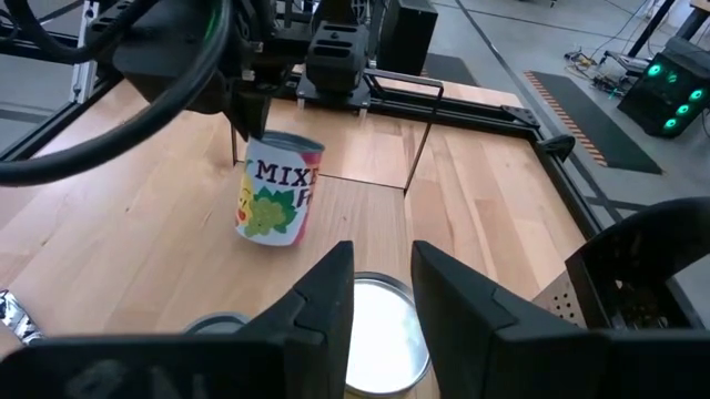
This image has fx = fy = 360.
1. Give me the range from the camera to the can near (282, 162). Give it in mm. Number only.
282
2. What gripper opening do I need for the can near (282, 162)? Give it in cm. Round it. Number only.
6
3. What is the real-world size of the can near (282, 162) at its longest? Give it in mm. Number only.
96
